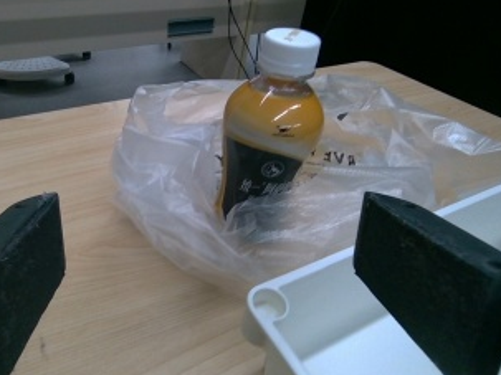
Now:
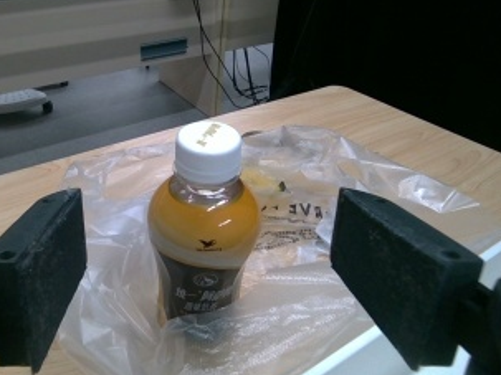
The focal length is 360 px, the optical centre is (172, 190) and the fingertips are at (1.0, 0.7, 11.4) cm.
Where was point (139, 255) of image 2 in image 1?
[205, 160]
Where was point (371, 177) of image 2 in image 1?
[405, 128]
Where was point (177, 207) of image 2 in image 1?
[258, 98]
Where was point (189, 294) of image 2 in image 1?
[253, 187]
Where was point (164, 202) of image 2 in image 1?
[245, 96]
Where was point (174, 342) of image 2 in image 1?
[244, 217]
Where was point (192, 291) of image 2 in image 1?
[257, 183]
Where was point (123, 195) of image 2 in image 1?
[179, 123]
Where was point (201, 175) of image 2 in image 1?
[284, 67]
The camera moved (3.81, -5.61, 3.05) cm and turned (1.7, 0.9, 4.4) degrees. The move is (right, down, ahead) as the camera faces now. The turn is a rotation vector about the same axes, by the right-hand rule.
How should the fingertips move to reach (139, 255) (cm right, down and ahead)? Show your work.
Match in image 1: (205, 160)
Lens distortion: small
Corrected for the turn = (205, 160) rotated by (-1.7, -0.9, -4.4) degrees = (197, 169)
Parallax in y = 169 - 255 = -86 px
Pixels from centre = 169 - 190 = -21 px
Depth = (focal length · move down - pixels from centre · move ahead) / parallax = (360 · (-5.61) - (-21) · 3.05) / (-86) = (-2019.6 - (-64.05)) / (-86) = -1955.55 / (-86) = 22.7 cm
Right of the camera = (x - centre x) · depth / focal length = (139 - 172) · 22.7 / 360 = -2.1 cm
Down from the camera = (y - centre y) · depth / focal length = (255 - 190) · 22.7 / 360 = 4.1 cm
Offset = (right, down, depth) - fingertips = (-2.1, 4.1, 22.7) - (1.0, 0.7, 11.4) = (-3.1, 3.4, 11.3) cm
If I closed now, would that point be between the fingertips? no
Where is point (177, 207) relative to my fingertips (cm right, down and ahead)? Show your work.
Match in image 1: (258, 98)
Lens distortion: small
Corrected for the turn = (258, 98) rotated by (-1.7, -0.9, -4.4) degrees = (245, 104)
Parallax in y = 104 - 207 = -103 px
Pixels from centre = 104 - 190 = -86 px
Depth = (focal length · move down - pixels from centre · move ahead) / parallax = (360 · (-5.61) - (-86) · 3.05) / (-103) = (-2019.6 - (-262.3)) / (-103) = -1757.3 / (-103) = 17.1 cm
Right of the camera = (x - centre x) · depth / focal length = (177 - 172) · 17.1 / 360 = 0.2 cm
Down from the camera = (y - centre y) · depth / focal length = (207 - 190) · 17.1 / 360 = 0.8 cm
Offset = (right, down, depth) - fingertips = (0.2, 0.8, 17.1) - (1.0, 0.7, 11.4) = (-0.8, 0.1, 5.7) cm
If I closed now, would that point be between the fingertips? no
